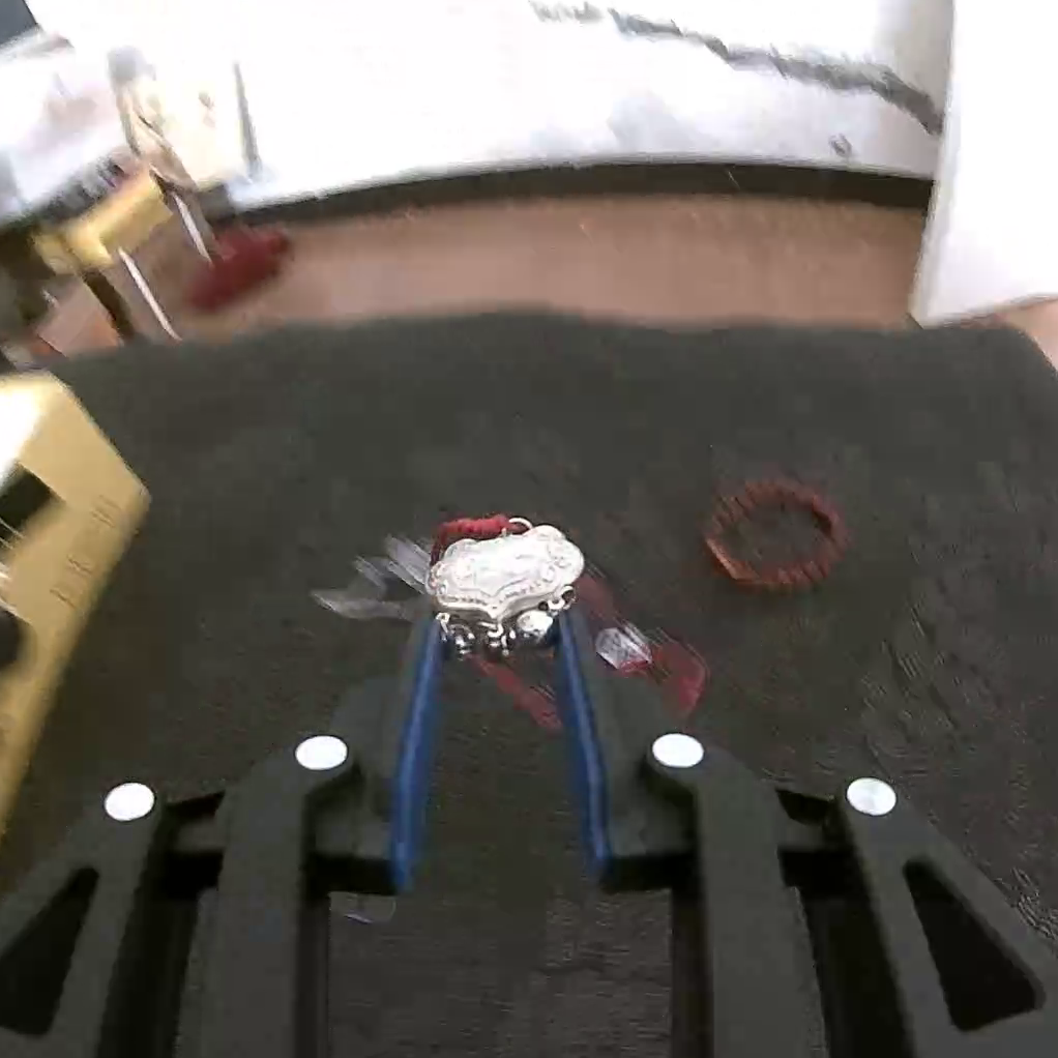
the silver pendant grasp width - 3.3 cm
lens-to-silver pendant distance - 12.5 cm
